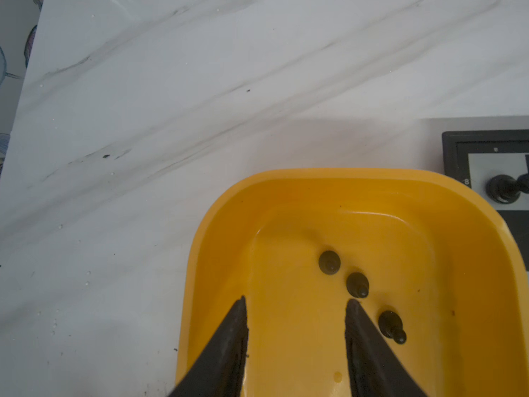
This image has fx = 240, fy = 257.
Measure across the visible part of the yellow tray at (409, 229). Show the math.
Physical size ~ 16.3 cm
Edge pixels: (186, 282), (527, 282)
Apparent size = 527 - 186 = 341 px
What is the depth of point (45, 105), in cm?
23.4
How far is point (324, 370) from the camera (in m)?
0.165
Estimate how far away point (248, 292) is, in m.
0.179
